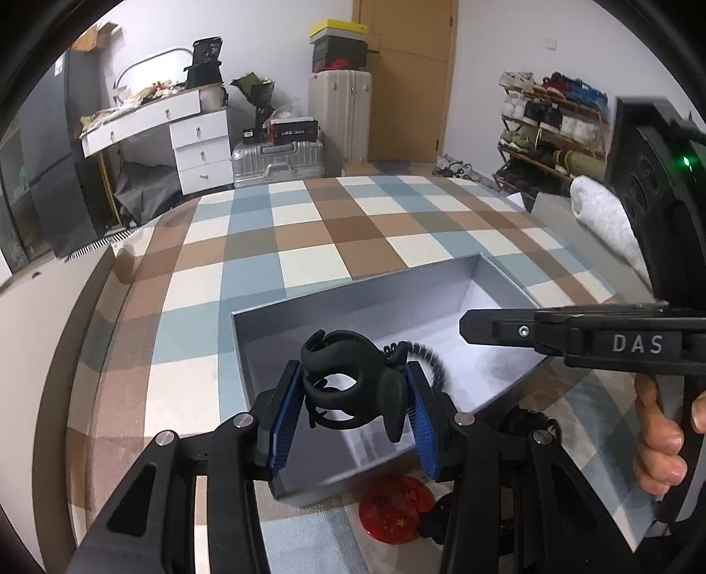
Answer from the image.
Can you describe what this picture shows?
A gripper holds a curved black clip-like object over an open grey box on a checked cloth, with a second gripper held by a hand at the right and a room with a desk, suitcases and a shoe rack behind.

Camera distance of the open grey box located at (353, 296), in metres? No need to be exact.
0.17m

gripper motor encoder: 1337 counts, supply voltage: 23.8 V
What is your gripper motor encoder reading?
My gripper motor encoder reads 1337 counts.

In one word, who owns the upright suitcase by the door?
Unknown

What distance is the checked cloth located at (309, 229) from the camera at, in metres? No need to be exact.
0.33m

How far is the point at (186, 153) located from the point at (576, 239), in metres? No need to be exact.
1.73m

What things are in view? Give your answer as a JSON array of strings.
["black clip-like object", "open grey box", "checked cloth", "red round badge", "black coiled band", "hand-held gripper", "hand", "white desk with drawers", "suitcases", "shoe rack", "shoes", "door", "rolled white cloth"]

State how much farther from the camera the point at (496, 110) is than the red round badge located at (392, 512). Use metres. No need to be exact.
1.29m

